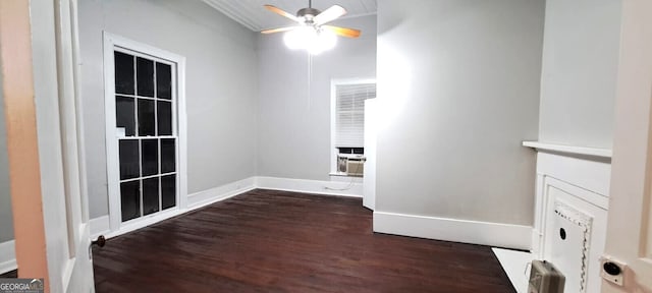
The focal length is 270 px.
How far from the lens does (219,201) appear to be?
4.46 m

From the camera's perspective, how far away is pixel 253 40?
17.3 feet

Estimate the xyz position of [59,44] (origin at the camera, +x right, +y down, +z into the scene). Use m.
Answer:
(-0.65, -0.25, 0.66)

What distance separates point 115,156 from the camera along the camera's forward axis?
3.07 meters

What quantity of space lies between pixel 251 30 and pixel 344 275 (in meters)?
4.69

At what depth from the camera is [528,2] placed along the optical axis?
2570 millimetres

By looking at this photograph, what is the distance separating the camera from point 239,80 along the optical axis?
4.97 metres

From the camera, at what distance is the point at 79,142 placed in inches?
35.7

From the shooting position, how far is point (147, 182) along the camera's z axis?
11.5ft

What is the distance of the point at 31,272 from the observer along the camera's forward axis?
413 millimetres

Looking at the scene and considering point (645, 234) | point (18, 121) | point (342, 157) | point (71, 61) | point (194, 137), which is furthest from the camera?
point (342, 157)

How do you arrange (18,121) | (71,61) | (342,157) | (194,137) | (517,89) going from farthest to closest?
(342,157), (194,137), (517,89), (71,61), (18,121)

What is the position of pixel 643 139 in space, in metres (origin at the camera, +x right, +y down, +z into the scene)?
(0.81, -0.02, 0.69)

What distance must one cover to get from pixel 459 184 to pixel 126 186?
151 inches

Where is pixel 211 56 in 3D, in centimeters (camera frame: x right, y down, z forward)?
(-183, -144, 431)

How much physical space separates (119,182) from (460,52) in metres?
4.03

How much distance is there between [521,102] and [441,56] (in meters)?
0.88

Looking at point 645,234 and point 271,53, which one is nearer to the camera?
point 645,234

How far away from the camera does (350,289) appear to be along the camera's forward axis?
2043 millimetres

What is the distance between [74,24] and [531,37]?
3.33m

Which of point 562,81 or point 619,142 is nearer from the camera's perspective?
point 619,142

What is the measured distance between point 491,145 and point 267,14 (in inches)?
155

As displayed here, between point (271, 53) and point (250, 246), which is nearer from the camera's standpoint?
point (250, 246)
